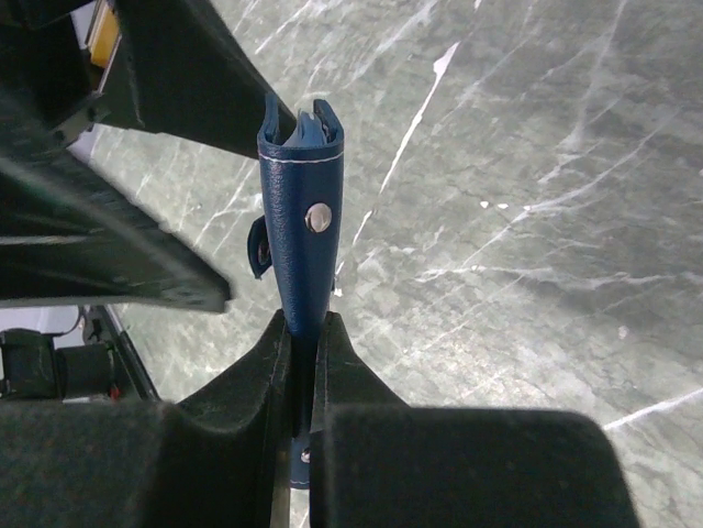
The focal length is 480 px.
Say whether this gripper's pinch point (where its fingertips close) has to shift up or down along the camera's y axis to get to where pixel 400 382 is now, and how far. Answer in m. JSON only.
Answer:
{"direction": "down", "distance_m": 0.056}

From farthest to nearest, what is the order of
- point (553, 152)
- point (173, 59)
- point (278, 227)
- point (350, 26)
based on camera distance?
point (350, 26) → point (553, 152) → point (173, 59) → point (278, 227)

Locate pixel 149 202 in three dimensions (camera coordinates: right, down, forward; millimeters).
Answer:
(-235, -71, 542)

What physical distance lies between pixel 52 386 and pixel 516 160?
1.692 ft

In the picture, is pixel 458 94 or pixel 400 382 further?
pixel 400 382

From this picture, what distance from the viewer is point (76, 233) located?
12.0cm

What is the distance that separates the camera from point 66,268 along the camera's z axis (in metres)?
0.132

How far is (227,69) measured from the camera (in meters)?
0.170

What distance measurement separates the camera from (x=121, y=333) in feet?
1.912

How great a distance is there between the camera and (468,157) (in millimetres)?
276

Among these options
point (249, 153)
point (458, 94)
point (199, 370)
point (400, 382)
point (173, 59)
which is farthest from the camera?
point (199, 370)

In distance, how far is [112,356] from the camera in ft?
1.876

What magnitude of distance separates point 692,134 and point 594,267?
0.068 m

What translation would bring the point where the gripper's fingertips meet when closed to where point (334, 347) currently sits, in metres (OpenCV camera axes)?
(0.009, 0.001, -0.040)

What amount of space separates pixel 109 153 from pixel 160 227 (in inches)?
23.60

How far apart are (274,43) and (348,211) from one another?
0.567ft

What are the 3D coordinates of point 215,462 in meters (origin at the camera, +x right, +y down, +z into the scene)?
(-0.013, 0.019, 0.044)

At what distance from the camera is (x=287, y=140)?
109 mm

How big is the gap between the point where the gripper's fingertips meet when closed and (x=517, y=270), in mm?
147

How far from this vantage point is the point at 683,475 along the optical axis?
8.12 inches

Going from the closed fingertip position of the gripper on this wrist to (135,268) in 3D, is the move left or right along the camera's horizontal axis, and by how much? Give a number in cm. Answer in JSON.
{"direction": "left", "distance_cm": 4.6}

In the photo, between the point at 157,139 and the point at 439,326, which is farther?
the point at 157,139

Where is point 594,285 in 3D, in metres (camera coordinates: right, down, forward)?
(0.115, 0.010, 0.231)

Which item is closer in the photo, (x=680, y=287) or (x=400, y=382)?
(x=680, y=287)

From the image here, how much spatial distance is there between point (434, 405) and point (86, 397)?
45.2 centimetres

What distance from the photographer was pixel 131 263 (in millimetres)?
125

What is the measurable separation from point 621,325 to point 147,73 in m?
0.229
